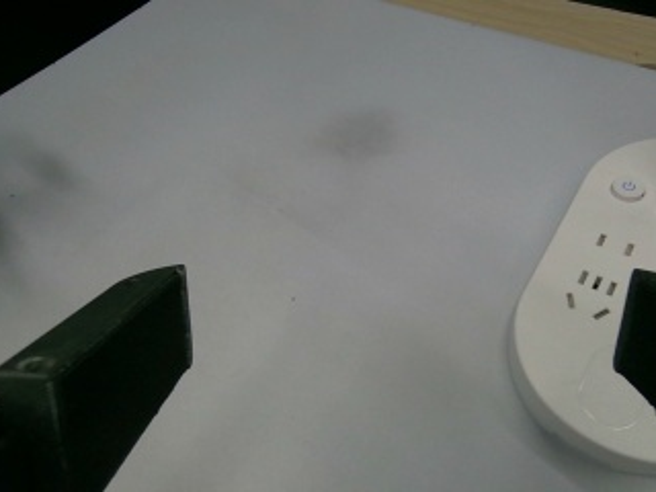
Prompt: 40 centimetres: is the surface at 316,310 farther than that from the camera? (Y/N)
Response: N

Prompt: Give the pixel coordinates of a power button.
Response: 628,189

